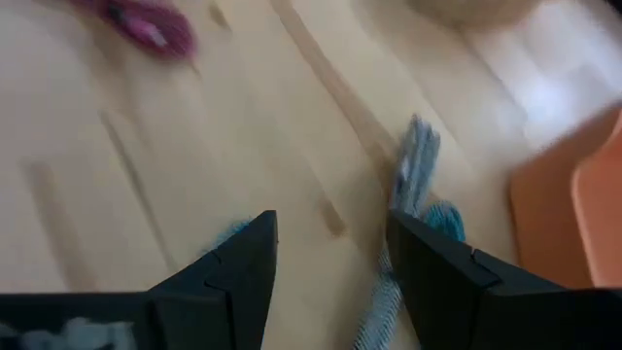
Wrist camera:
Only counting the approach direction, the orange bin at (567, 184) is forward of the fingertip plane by 3 cm.
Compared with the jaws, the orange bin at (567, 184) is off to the right.
